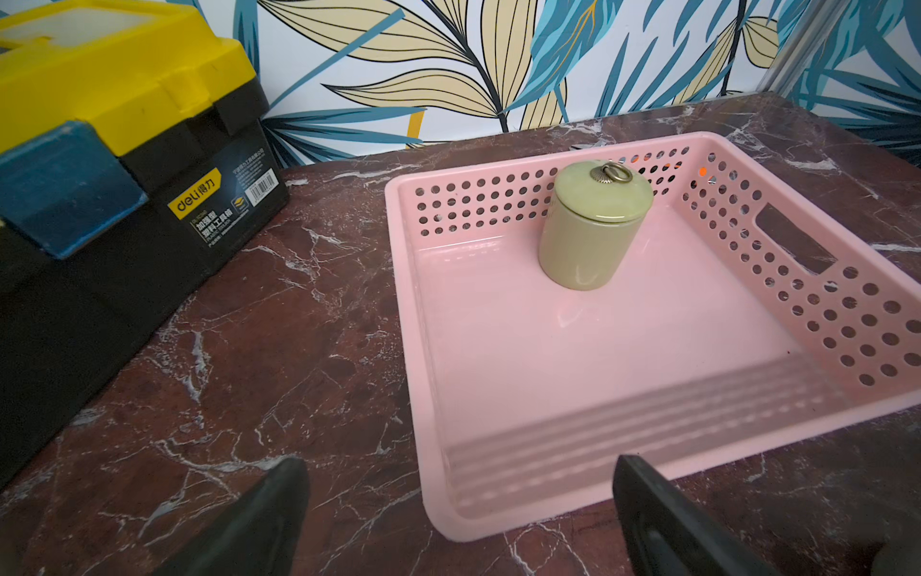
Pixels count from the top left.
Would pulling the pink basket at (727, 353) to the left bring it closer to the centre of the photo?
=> yes
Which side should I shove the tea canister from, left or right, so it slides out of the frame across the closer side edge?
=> left
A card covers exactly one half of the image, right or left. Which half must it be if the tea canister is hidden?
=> right
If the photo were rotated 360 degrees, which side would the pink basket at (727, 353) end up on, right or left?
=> right
